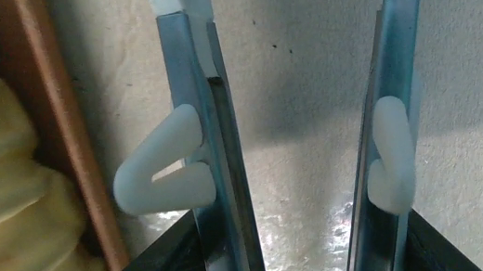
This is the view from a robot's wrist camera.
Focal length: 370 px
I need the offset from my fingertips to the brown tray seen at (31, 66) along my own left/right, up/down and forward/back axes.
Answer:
7.4 cm left; 3.4 cm up; 2.1 cm forward.
